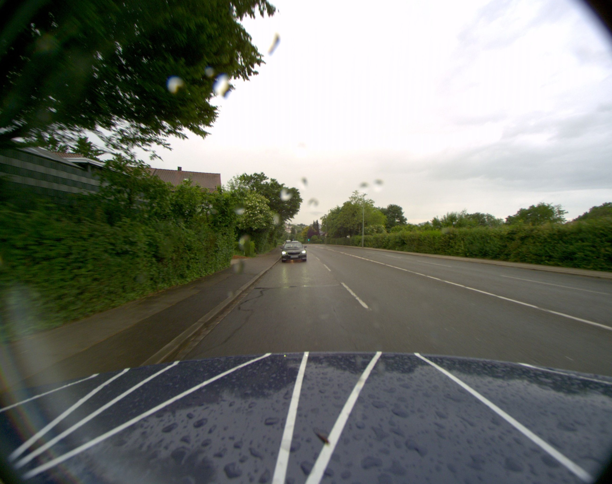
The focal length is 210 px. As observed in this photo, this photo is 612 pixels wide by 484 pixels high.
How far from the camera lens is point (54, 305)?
11.6ft

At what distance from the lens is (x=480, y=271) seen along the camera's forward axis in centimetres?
975

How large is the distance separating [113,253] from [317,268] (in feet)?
28.8

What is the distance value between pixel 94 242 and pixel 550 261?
1819cm

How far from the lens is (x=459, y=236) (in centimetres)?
1880

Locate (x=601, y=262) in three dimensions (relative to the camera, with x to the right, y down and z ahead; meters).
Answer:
(12.85, 0.77, 9.39)

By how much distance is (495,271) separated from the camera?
978cm

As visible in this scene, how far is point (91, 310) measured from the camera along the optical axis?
412 cm

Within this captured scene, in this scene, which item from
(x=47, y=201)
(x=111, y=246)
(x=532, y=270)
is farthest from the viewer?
(x=532, y=270)

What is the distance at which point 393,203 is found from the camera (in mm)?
73203

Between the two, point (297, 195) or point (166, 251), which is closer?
point (166, 251)

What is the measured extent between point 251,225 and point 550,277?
18374 mm

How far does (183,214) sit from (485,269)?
14.4 meters

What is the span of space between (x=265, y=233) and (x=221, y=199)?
1262cm

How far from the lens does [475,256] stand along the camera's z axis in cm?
1660

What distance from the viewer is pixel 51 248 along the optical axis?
3.45 metres

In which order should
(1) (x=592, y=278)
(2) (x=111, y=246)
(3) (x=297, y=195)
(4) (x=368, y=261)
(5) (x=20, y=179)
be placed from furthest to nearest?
1. (3) (x=297, y=195)
2. (4) (x=368, y=261)
3. (1) (x=592, y=278)
4. (5) (x=20, y=179)
5. (2) (x=111, y=246)

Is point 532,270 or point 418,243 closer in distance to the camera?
point 532,270

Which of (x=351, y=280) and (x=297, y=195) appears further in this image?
(x=297, y=195)

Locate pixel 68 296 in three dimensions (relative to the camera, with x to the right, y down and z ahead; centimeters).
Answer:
(-408, 89, 367)

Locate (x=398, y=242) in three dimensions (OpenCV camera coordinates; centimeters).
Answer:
(1233, -22, 2889)

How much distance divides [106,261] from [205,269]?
410 cm

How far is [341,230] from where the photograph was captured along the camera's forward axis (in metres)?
65.8
